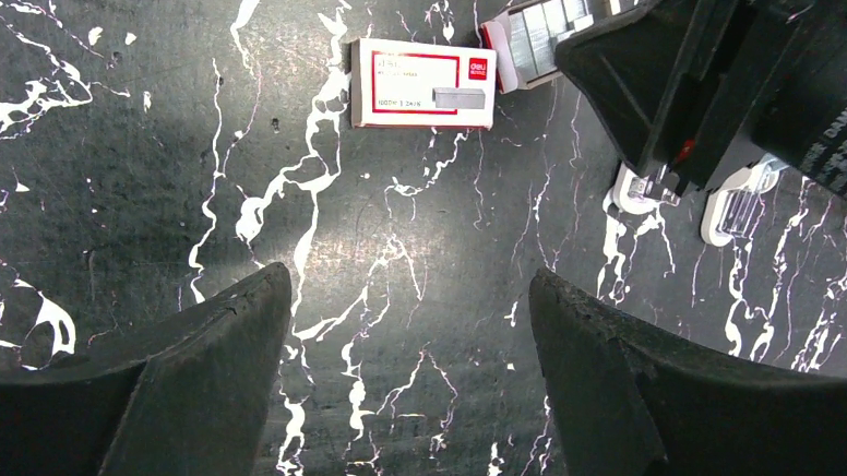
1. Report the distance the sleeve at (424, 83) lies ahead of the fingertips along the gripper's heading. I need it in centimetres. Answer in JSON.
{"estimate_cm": 10.5}
